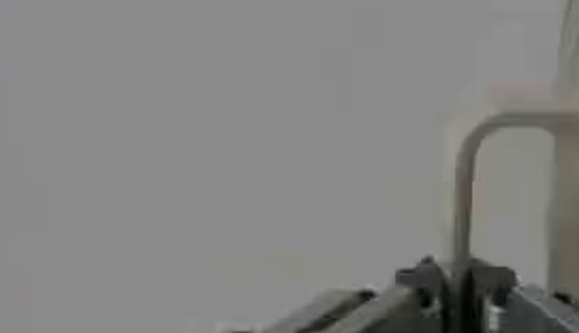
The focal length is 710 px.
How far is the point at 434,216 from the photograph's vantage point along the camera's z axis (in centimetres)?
53.6

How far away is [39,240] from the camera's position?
575mm

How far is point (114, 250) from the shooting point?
22.43 inches

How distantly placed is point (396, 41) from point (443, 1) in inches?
1.86

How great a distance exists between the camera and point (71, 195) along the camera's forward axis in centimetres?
56.8

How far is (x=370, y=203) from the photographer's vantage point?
0.541 meters

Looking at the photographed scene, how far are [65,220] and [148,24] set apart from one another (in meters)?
0.160

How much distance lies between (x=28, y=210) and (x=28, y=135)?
0.056 metres

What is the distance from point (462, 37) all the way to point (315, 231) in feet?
0.609

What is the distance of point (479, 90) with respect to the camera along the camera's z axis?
52.0 centimetres

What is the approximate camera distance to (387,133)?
0.533 metres

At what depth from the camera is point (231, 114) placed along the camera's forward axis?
547 millimetres

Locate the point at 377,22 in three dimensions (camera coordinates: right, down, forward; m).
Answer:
(0.067, -0.109, 0.524)

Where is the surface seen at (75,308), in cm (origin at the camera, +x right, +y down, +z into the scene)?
(-15.5, 10.5, 57.8)

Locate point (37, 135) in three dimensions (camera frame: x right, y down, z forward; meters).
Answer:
(-0.183, -0.025, 0.566)

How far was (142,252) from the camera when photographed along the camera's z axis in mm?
567

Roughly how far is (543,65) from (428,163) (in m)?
0.116

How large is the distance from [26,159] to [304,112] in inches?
8.23
